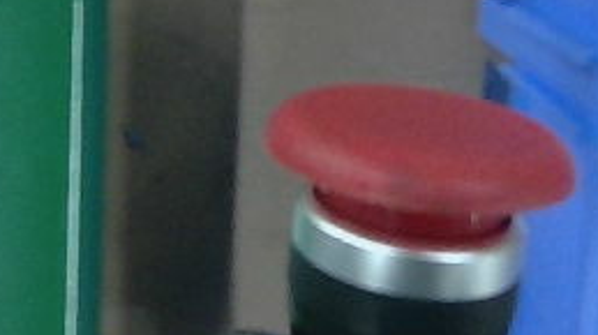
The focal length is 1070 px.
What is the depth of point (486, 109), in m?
0.149
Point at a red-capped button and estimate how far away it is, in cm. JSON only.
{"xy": [414, 165], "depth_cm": 12.8}
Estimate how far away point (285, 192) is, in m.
0.370
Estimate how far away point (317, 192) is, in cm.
13.9
